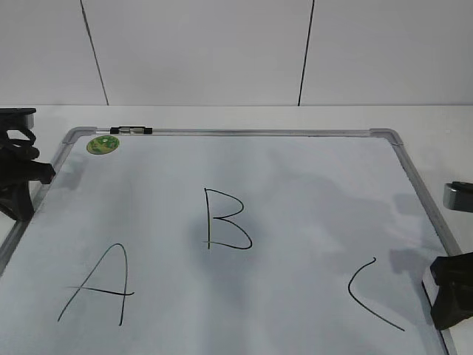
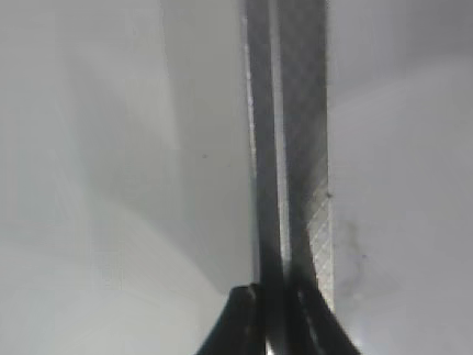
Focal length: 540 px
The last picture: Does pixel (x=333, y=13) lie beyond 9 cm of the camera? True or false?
True.

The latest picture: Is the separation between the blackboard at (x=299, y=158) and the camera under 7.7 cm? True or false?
False.

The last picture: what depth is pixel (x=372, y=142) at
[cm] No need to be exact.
Approximately 13 cm.

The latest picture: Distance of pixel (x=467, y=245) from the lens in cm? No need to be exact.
Approximately 13 cm.

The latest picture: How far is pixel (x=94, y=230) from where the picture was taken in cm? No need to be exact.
Approximately 13 cm.

